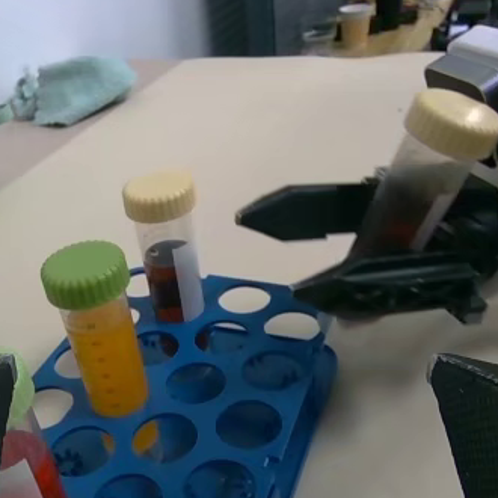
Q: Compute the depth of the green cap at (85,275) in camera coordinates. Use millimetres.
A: 221 mm
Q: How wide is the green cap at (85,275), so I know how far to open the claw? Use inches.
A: 1.3 in
